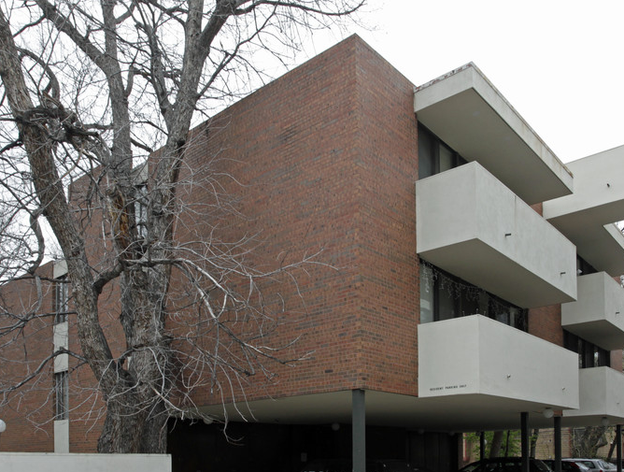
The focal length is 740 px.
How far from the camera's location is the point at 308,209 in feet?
47.1

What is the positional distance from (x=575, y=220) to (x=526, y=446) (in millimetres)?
7074

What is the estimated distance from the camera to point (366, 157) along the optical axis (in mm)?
13859

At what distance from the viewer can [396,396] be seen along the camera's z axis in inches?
564

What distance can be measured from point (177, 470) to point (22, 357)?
732 centimetres

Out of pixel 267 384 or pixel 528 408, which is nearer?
pixel 267 384

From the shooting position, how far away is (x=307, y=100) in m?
14.9

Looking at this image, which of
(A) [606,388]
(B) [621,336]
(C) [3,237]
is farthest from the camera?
(B) [621,336]

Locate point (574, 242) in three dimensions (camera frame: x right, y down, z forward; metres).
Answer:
(8.50, 0.22, 24.58)

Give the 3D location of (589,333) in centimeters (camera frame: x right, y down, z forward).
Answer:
(944, 331, 2563)

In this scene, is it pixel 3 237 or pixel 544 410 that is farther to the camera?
pixel 544 410

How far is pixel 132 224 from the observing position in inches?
574

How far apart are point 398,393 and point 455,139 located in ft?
20.5

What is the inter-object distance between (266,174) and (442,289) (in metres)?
4.61

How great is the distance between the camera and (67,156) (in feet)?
43.3

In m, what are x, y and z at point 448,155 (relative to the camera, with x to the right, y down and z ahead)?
(3.17, -1.86, 17.51)

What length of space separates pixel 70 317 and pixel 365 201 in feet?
35.6

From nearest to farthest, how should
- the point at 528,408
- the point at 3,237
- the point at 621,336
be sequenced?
the point at 3,237 < the point at 528,408 < the point at 621,336

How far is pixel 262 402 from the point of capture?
15.5 meters

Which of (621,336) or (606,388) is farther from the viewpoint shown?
(621,336)

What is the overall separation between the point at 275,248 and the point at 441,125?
469 cm

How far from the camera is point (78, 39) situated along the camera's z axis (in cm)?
1474

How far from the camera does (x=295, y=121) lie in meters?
15.0
